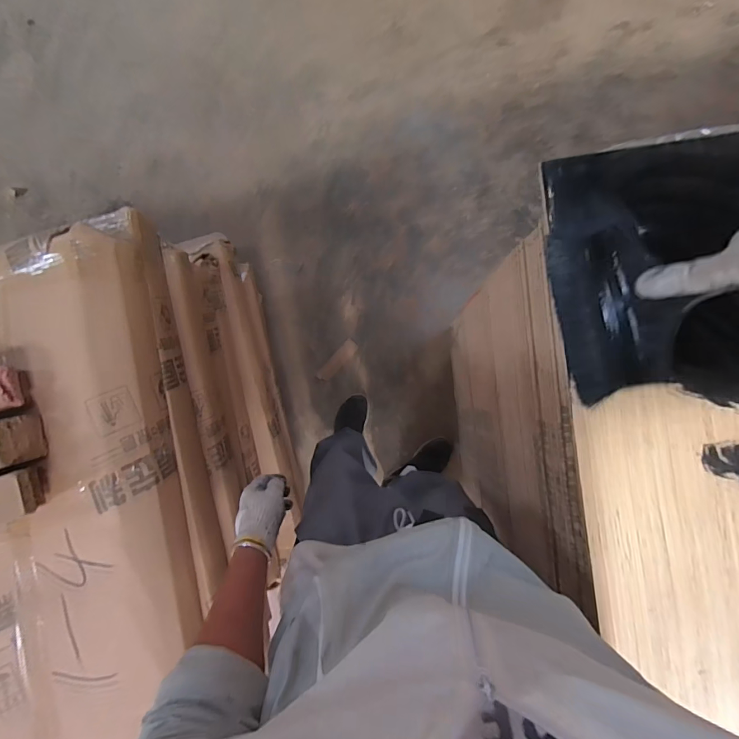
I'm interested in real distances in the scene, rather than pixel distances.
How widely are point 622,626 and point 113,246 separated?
2.570 ft

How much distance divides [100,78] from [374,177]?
1097mm

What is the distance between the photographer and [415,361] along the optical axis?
134.0 cm

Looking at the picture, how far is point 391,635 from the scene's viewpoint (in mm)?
316

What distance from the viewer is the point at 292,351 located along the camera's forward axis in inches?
52.98

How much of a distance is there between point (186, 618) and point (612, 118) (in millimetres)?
1732

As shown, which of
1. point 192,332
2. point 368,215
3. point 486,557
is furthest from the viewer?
point 368,215

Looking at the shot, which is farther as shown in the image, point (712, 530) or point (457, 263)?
point (457, 263)

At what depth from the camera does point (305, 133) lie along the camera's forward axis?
1350mm

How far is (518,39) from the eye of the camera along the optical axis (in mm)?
1306

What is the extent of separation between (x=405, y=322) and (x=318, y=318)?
29.3 centimetres

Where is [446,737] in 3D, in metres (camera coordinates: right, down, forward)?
(0.036, 0.180, 0.206)

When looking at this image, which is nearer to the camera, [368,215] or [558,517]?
[558,517]

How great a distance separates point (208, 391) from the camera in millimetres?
736

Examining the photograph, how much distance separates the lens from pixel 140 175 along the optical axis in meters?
1.388

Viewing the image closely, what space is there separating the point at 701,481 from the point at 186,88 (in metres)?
1.785

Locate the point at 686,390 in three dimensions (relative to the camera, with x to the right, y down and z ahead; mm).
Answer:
(323, 20, 446)

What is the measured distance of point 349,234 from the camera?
1.338m

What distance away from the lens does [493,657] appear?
27.7 cm

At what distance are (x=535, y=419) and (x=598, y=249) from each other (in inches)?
9.66

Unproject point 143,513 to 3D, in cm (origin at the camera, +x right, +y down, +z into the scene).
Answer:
(-31.4, 19.7, 53.5)

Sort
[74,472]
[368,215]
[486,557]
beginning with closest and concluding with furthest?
[486,557]
[74,472]
[368,215]

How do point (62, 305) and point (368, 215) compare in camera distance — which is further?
point (368, 215)
